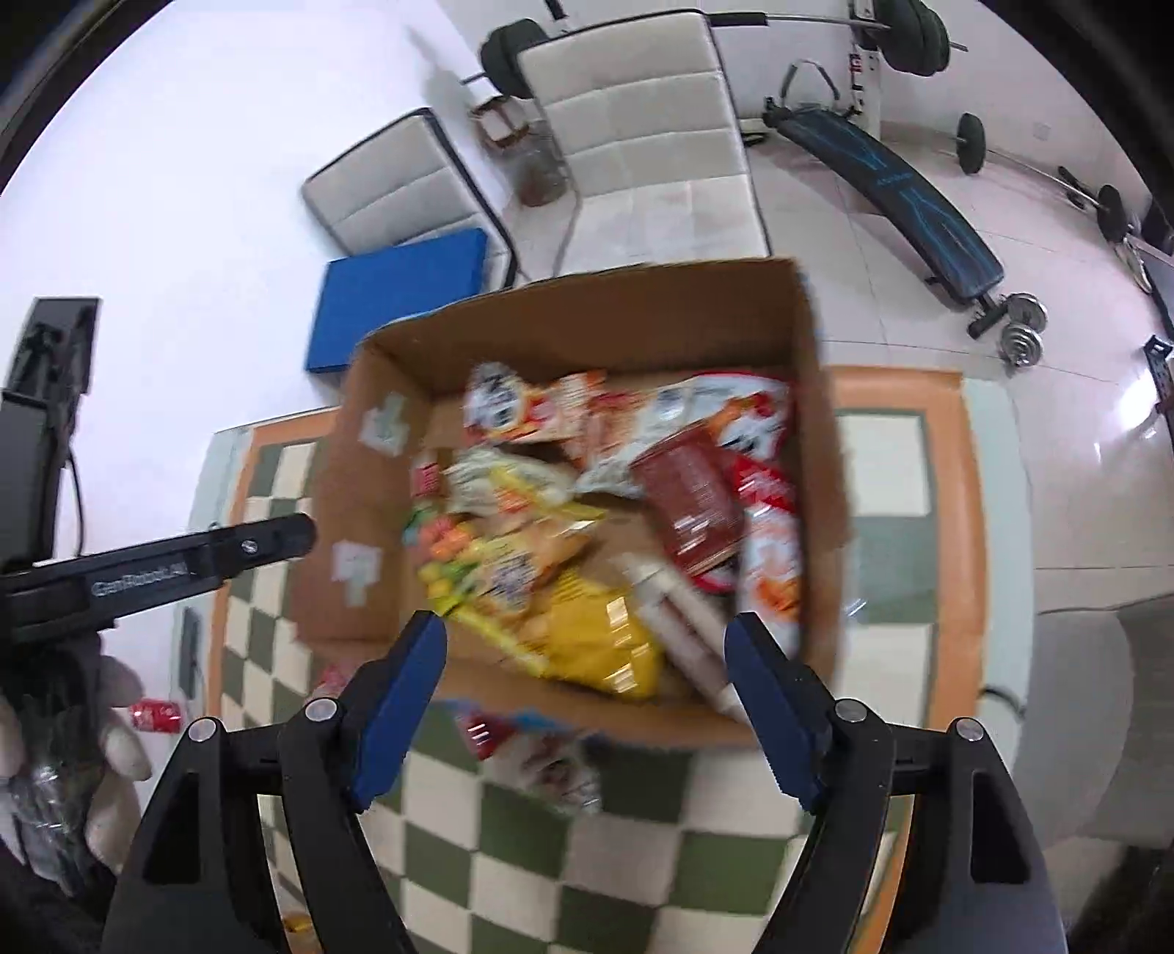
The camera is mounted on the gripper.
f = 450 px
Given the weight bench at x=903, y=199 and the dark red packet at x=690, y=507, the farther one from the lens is the weight bench.
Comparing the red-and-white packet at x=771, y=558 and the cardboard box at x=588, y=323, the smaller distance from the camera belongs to the red-and-white packet.
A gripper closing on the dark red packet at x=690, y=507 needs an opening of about 5.1 cm.
